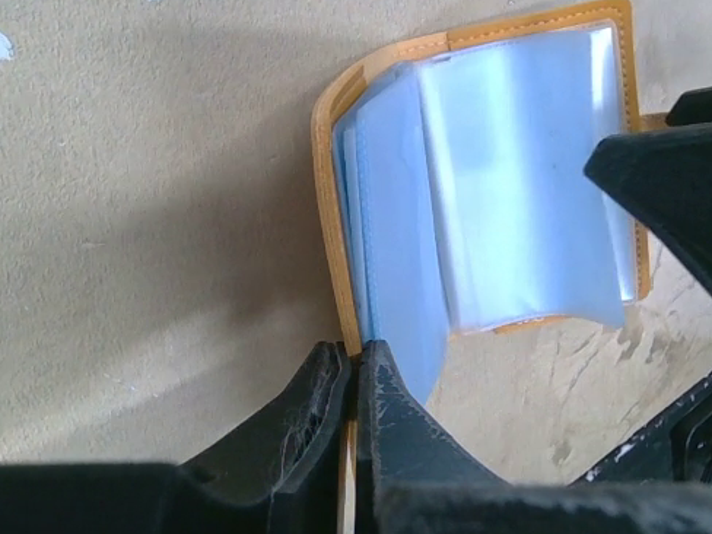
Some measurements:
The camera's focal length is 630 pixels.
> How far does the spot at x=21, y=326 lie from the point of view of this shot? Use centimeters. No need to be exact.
15 cm
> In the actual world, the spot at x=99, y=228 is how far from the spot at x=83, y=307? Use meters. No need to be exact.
0.02 m
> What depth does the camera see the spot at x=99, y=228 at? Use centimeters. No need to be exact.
15 cm
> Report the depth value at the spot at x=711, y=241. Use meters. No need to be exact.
0.15 m
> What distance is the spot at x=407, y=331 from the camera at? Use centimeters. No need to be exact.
17 cm
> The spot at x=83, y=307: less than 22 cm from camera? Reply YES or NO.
YES
